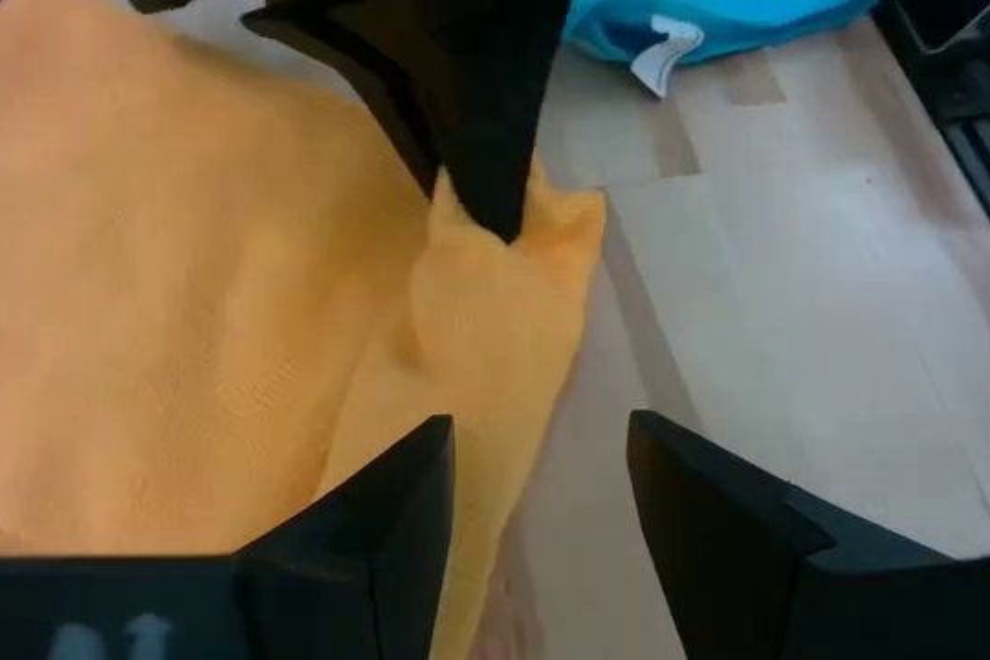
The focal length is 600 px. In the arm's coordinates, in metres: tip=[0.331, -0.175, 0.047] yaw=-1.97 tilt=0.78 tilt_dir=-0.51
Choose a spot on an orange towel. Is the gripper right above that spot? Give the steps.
Orange towel: pixel (198, 305)
Going straight down, the gripper lands at: (508, 480)
Offset right in the picture ≈ -0.085 m
Offset up in the picture ≈ 0.048 m
Picture right, in the arm's axes = (cos(yaw), sin(yaw)) = (cos(-1.97), sin(-1.97)) = (-0.389, -0.921)
Picture up, in the arm's axes = (-sin(yaw), cos(yaw)) = (0.921, -0.389)
Move = offset right × picture right + offset up × picture up = -0.085 × (-0.389, -0.921) + 0.048 × (0.921, -0.389) = (0.077, 0.060) m
New position = tip + move = (0.331, -0.175) + (0.077, 0.060) = (0.408, -0.115) m
Length of the move = √(0.077² + 0.060²) = 0.098 m
Lined up (within 0.02 m)? 0.098 ≥ 0.02, so no
